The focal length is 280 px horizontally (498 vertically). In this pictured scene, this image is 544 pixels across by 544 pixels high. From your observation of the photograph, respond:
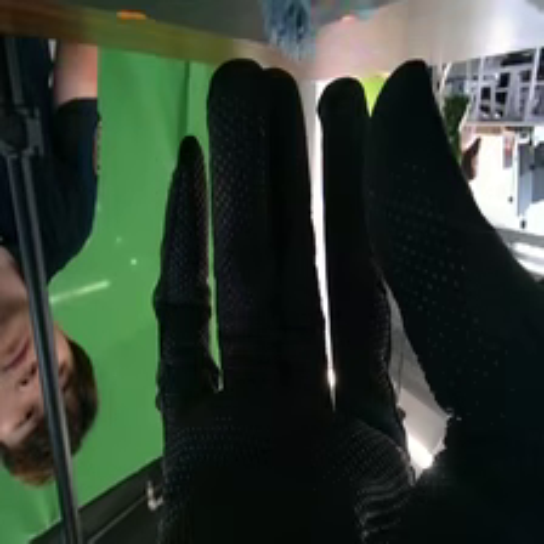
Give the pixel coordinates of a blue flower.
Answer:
(287, 25)

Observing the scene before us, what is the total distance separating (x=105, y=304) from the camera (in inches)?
48.18

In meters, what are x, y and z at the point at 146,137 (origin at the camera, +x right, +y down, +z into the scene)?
(-0.571, -0.334, 1.220)

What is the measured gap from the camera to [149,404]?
57.10 inches

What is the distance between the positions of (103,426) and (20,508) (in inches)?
12.38

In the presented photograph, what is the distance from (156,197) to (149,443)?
75.6cm

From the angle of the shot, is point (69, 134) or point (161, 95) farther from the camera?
point (161, 95)

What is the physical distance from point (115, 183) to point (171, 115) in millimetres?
299

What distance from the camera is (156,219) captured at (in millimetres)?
1308

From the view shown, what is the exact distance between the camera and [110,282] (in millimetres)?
1222

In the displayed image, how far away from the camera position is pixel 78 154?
681 millimetres

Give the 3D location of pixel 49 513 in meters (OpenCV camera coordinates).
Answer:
(-0.985, 0.600, 1.192)

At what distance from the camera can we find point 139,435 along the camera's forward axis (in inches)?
56.53

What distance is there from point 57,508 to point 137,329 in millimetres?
539

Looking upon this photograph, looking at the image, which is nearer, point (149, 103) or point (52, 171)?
point (52, 171)

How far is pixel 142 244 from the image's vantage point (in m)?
1.28

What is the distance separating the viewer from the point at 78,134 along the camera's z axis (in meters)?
0.68
